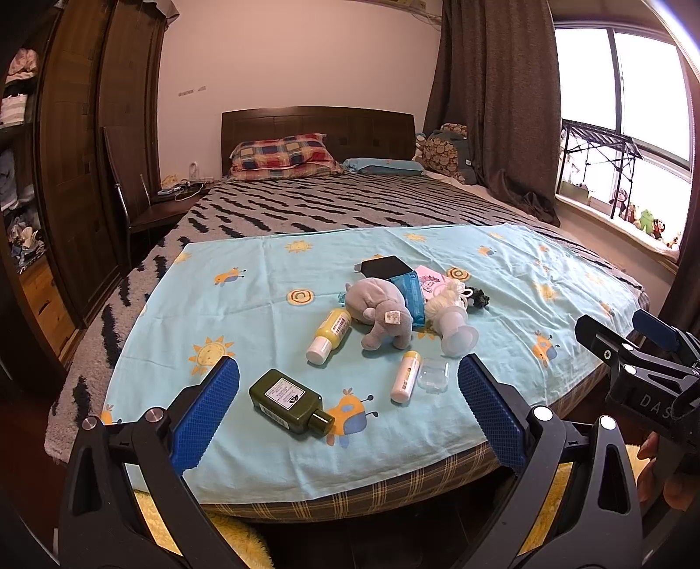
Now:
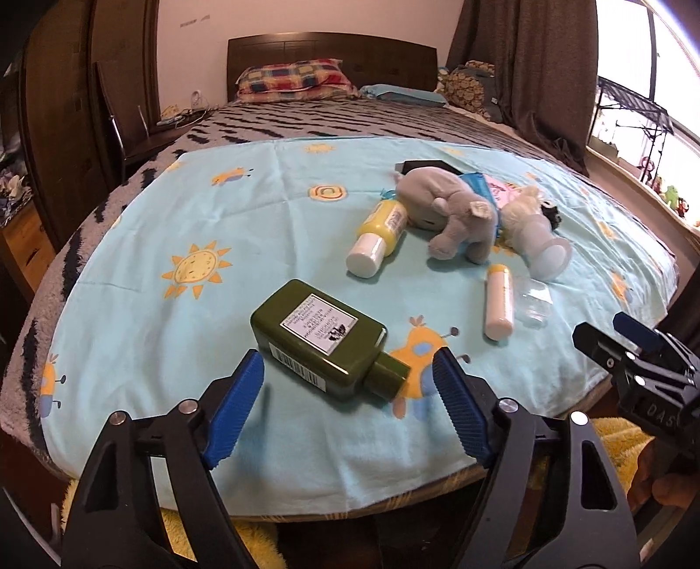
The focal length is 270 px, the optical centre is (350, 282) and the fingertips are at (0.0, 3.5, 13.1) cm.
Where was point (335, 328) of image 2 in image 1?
[293, 396]
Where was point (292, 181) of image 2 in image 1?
[275, 285]
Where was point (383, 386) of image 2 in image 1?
[319, 427]
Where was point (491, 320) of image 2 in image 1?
[394, 391]
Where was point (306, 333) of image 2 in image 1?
[278, 399]
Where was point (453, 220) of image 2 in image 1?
[376, 324]
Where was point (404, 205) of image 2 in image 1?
[348, 311]
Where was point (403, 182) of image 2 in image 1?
[349, 293]
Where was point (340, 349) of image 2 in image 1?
[294, 407]
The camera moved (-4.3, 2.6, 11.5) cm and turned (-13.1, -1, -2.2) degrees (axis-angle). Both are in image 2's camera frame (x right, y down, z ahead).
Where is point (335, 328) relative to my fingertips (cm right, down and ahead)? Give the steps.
In image 1: (293, 396)
Lens distortion: too large to triangulate
Depth ≈ 12.7 cm
Right of the camera = (x − centre x) × depth ÷ focal length = (335 − 350) × 12.7 ÷ 270 = -0.7 cm
Down from the camera = (y − centre y) × depth ÷ focal length = (328 − 282) × 12.7 ÷ 270 = 2.2 cm
Offset = (right, down, depth) − fingertips = (-0.7, 2.2, 12.7) − (0.0, 3.5, 13.1) = (-0.7, -1.3, -0.4) cm
Would closing now pinch that exact spot? maybe
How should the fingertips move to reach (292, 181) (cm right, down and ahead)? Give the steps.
In image 1: (275, 285)
Lens distortion: too large to triangulate
Depth ≈ 31.8 cm
Right of the camera ≈ -7.4 cm
Down from the camera ≈ -12.7 cm
Offset = (right, down, depth) − fingertips = (-7.4, -12.7, 31.8) − (0.0, 3.5, 13.1) = (-7.4, -16.2, 18.7) cm
Would closing now pinch that exact spot? no
